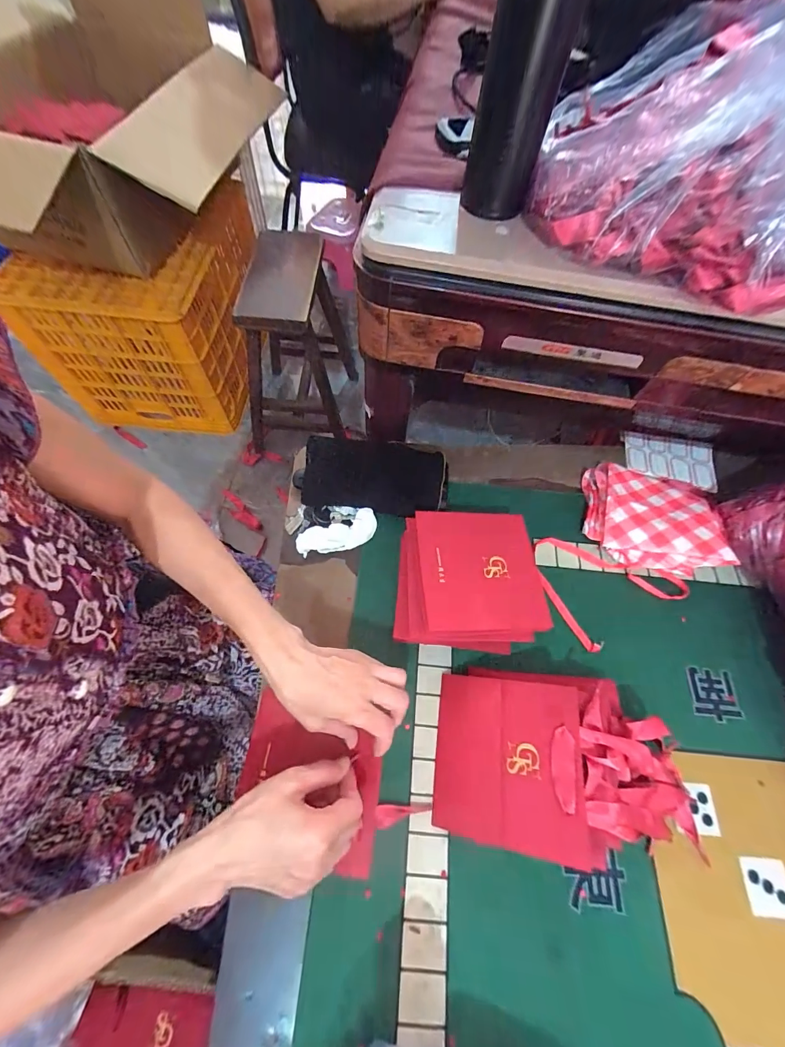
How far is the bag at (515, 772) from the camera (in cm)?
35.6
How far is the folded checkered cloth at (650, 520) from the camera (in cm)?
50.1
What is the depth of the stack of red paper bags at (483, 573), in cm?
44.0
